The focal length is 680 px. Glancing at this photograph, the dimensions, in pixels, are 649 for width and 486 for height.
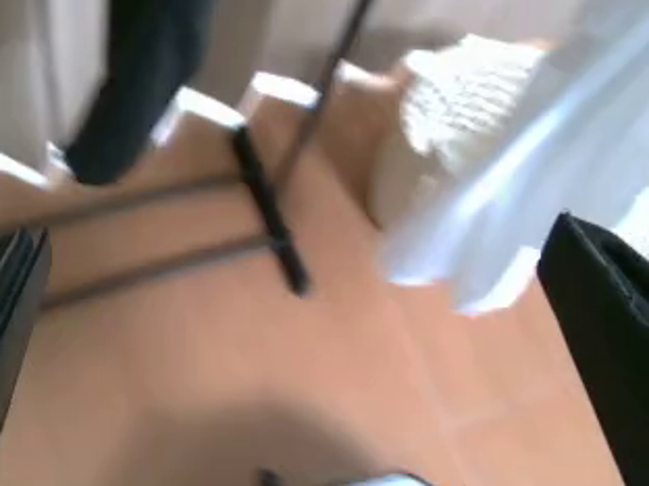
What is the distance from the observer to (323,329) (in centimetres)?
138.4

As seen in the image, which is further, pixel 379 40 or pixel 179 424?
pixel 379 40

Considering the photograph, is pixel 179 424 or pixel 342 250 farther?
pixel 342 250

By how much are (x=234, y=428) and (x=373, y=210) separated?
1.913 feet

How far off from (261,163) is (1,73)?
57.1 cm

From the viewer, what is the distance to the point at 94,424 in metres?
1.159

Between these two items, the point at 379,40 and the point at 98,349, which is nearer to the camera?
the point at 98,349

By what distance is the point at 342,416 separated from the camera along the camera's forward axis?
4.304 feet

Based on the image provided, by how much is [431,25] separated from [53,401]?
3.630 ft

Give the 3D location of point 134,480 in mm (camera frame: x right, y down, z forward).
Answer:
(-333, 416, 1136)

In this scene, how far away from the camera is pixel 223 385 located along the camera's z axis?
1.268m

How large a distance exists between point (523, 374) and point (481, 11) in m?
0.796

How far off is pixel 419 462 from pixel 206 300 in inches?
20.40

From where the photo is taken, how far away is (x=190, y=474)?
117.1cm

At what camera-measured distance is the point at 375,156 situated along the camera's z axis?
5.323 feet

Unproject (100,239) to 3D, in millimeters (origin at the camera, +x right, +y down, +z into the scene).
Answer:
(-447, -7, 1313)

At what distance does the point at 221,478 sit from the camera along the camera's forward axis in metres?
1.185

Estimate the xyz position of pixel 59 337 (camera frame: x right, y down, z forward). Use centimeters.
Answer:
(-49.3, 17.6, 120.6)

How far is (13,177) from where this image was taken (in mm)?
1307

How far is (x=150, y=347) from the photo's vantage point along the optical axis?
1.255 meters

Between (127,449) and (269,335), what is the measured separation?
351mm
